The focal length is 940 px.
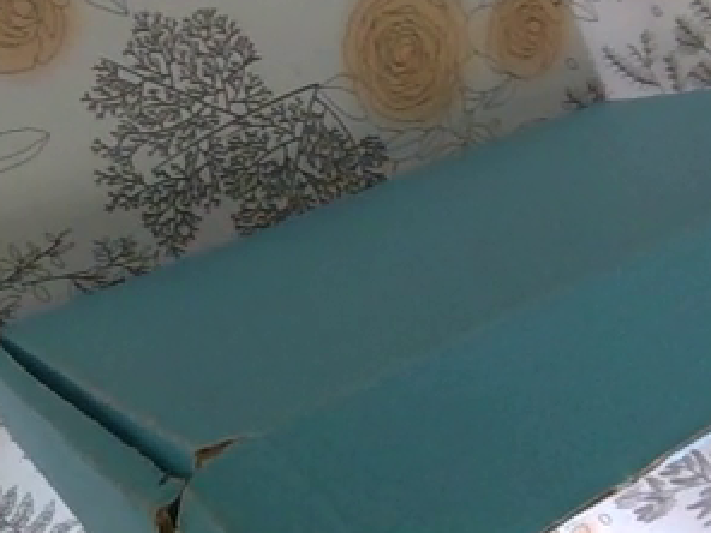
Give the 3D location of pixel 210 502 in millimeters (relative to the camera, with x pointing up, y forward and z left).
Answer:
(-27, 106, 17)

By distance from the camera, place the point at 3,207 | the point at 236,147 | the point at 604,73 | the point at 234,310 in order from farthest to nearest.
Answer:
the point at 604,73 > the point at 236,147 > the point at 3,207 > the point at 234,310

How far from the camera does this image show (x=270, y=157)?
24.5 centimetres

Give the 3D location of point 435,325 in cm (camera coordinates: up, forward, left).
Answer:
(-0.9, 13.5, -1.1)

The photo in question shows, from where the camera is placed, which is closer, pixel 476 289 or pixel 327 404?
pixel 327 404

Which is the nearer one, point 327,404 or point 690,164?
point 327,404

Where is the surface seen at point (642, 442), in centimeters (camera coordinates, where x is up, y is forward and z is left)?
(-2.2, 11.8, -3.5)

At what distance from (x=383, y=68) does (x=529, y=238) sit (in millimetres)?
106

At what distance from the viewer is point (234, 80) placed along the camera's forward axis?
0.776 feet

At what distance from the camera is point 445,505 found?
108 millimetres

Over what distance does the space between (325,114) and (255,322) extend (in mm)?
104

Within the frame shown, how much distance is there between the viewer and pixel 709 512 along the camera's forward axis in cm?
35.8

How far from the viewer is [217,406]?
126mm

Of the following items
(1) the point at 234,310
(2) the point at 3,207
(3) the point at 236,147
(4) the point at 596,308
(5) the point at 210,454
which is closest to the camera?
(5) the point at 210,454

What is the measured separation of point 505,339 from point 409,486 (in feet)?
0.09

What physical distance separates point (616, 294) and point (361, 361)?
0.04m

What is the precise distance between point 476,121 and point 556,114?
0.03m

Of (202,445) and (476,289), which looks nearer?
(202,445)

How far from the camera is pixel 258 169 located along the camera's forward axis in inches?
9.57

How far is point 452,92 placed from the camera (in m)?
0.27

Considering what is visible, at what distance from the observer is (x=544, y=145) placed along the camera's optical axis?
9.88 inches

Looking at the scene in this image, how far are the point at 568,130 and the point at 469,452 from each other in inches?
6.52

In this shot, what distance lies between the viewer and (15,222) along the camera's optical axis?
214 mm
